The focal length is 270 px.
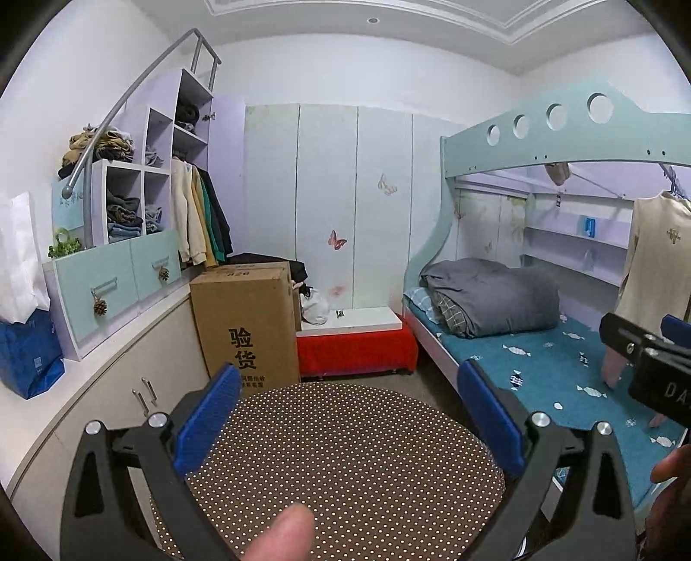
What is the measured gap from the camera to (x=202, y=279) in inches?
42.70

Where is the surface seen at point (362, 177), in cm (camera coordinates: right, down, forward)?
(10.5, -75.8, 170.6)

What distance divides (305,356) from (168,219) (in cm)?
111.6

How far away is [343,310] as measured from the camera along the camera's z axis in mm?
1923

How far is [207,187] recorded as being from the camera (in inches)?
52.25

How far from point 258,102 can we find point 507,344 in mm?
2236

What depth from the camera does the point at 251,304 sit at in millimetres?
1107

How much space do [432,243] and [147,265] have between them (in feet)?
5.837

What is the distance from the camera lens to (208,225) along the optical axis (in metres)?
1.235

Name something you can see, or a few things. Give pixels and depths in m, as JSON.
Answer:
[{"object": "red bench", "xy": [356, 350], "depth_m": 1.640}, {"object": "white plastic bag", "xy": [315, 307], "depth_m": 1.678}, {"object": "wardrobe", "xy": [328, 203], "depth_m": 1.733}, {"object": "cardboard box", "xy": [246, 324], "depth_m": 1.133}]

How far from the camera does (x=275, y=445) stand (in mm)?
413

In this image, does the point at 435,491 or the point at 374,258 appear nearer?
the point at 435,491

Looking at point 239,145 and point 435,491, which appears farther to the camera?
point 239,145

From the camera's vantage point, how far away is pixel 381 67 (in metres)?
1.473

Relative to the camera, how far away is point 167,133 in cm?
92.4

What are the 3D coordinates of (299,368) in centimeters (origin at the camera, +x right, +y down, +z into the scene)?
(-29.3, 49.3, 156.1)

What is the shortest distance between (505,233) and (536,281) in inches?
27.11

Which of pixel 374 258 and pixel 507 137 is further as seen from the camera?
pixel 374 258
